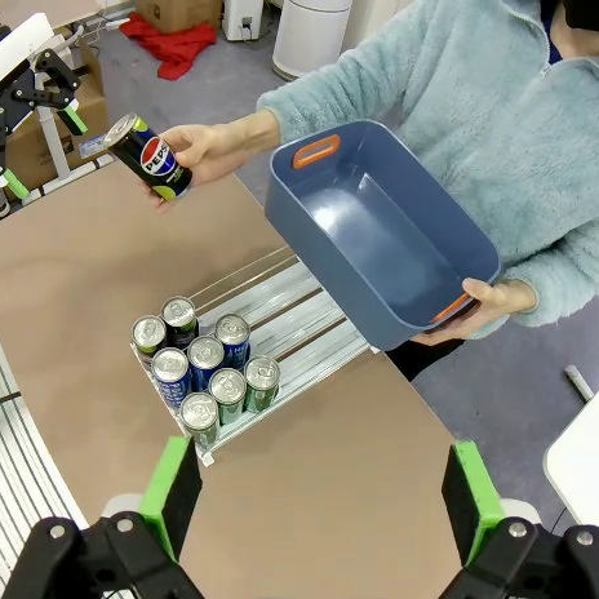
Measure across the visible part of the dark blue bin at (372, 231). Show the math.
Actual span ≈ 30.0 cm
Edges: (303, 138), (452, 319)
Span in the image = sqrt((452 - 303)^2 + (319 - 138)^2) = 234 px
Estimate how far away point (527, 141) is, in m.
0.556
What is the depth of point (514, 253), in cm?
67.1
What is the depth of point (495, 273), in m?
0.594
